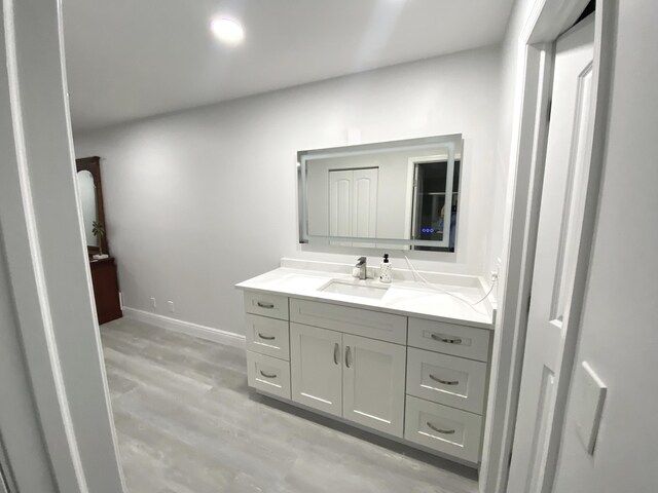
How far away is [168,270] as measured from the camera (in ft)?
9.82

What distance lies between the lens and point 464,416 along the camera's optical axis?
1382mm

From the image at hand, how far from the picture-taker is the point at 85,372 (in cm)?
37

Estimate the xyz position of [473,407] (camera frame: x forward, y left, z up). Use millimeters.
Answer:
(1354, -724, -807)

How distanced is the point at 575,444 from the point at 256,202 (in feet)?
7.53

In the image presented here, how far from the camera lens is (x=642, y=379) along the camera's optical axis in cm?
36

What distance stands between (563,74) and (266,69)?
1632mm

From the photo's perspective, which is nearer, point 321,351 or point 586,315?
point 586,315

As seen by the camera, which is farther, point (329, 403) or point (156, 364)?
point (156, 364)

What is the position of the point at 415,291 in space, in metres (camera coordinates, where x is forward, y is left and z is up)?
(1.74, -0.56, -0.29)

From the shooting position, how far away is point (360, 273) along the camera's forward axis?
77.6 inches

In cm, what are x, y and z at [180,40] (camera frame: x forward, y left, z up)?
(149, 82, 114)

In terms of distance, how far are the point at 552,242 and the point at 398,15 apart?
1257 millimetres

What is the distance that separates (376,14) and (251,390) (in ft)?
8.20

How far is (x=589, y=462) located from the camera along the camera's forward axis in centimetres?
47

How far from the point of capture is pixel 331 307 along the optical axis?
1604 mm

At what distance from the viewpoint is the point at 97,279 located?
3.14m

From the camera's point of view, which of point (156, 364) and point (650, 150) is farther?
point (156, 364)

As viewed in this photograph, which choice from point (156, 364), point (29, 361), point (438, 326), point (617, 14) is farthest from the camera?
point (156, 364)

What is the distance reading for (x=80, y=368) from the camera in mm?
363

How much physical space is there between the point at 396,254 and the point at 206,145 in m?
1.98

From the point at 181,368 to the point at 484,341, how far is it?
94.1 inches

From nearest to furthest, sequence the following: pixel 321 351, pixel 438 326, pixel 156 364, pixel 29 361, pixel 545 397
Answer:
pixel 29 361 < pixel 545 397 < pixel 438 326 < pixel 321 351 < pixel 156 364
